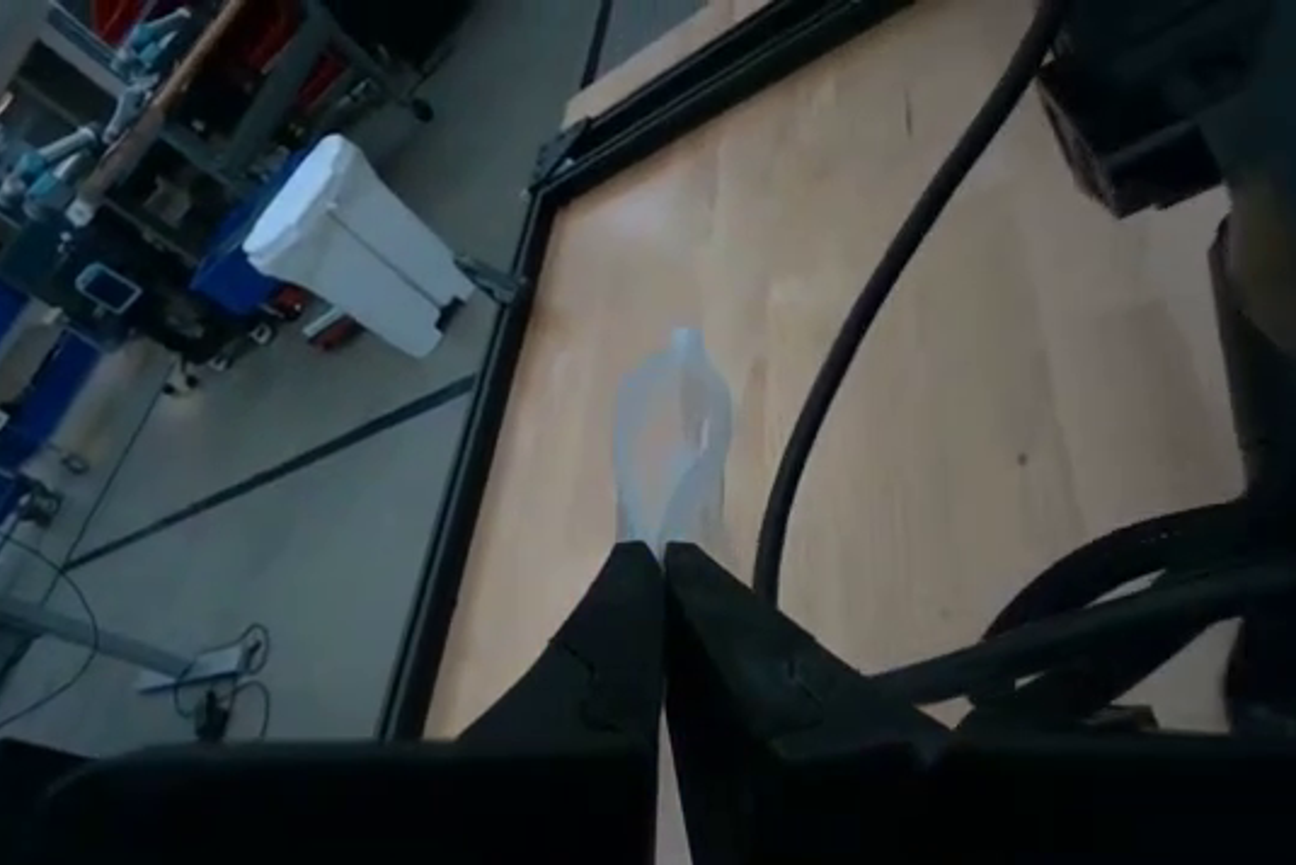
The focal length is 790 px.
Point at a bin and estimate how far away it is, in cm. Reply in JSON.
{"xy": [337, 241], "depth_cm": 225.9}
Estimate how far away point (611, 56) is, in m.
2.816
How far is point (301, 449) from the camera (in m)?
2.828
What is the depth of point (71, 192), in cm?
325.2
